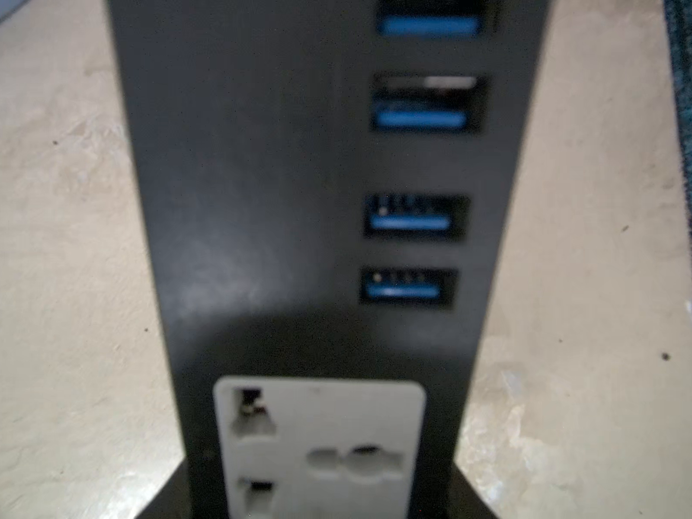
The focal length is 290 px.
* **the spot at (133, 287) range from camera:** 9.5 centimeters
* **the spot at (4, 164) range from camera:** 8.6 centimeters
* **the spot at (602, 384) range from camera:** 12.5 centimeters
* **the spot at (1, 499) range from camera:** 9.1 centimeters
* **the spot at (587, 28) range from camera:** 11.7 centimeters
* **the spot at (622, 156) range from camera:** 12.2 centimeters
